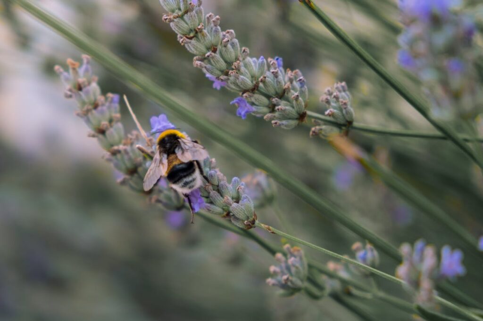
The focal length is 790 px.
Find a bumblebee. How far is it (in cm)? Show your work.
Position in the image: (177, 163)
Edges: (173, 129), (192, 218)
Span in pixels = sqrt((192 - 173)**2 + (218 - 129)**2) = 91 px
Actual span ~ 1.9 cm
Distance from the camera = focal length * actual span / span in pixels = 790 * 1.9 / 91 = 16.5 cm
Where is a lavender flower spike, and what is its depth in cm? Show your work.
Position in the image: (288, 271)
Edges: (283, 296), (295, 246)
Span in pixels = sqrt((295 - 283)**2 + (296 - 246)**2) = 51 px
Actual span ~ 1.0 cm
Distance from the camera = focal length * actual span / span in pixels = 790 * 1.0 / 51 = 15.5 cm
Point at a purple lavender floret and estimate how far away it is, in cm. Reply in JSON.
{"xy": [451, 263], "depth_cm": 16.8}
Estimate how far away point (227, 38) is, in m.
0.146
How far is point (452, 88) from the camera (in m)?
0.123
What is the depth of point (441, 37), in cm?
12.1
